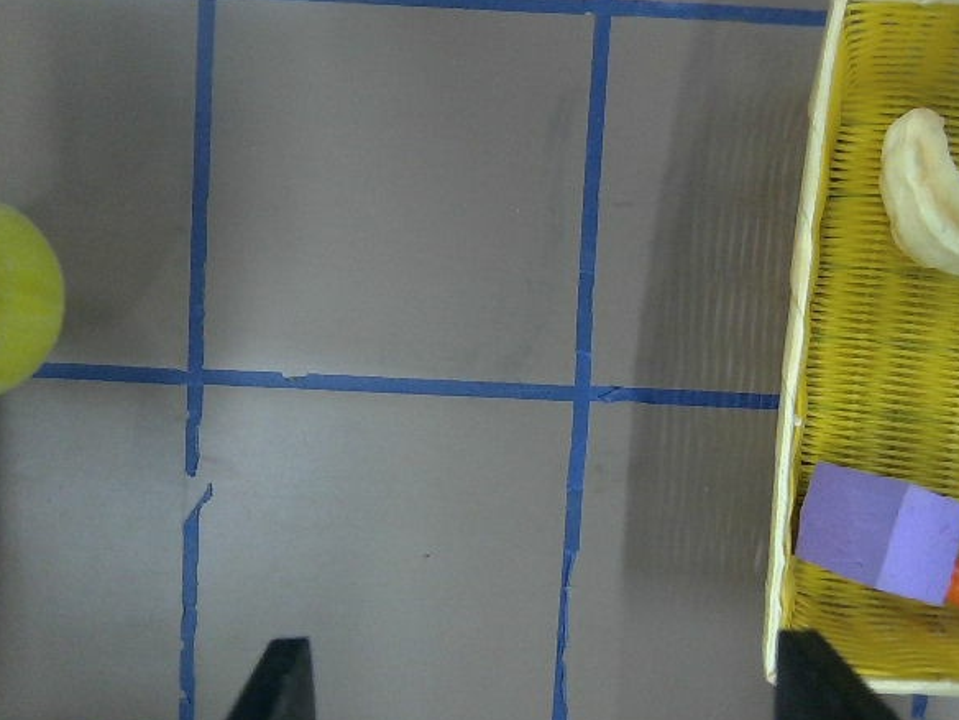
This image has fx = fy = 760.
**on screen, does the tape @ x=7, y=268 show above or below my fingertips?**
In the photo, the tape @ x=7, y=268 is above the fingertips.

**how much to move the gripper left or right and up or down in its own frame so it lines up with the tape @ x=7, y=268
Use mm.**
Shift 244 mm left and 88 mm up.

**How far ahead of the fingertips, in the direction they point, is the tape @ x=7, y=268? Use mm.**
Something like 216 mm.

